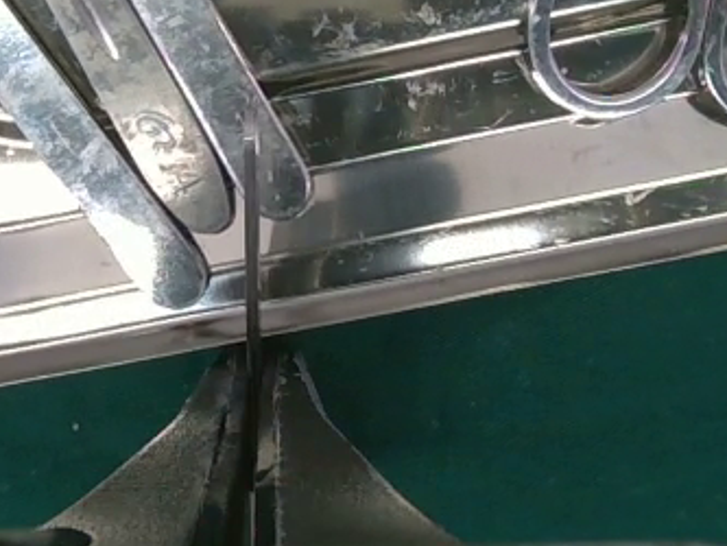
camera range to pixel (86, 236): 136 mm
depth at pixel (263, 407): 133 mm
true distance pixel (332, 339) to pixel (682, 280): 59 mm
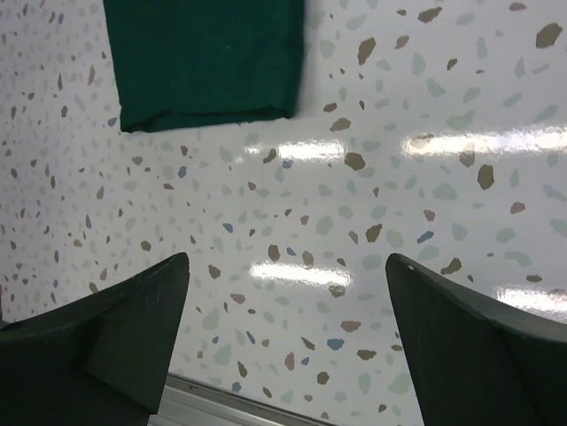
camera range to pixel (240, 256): 399 mm
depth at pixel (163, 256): 452 mm
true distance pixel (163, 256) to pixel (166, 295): 354 mm
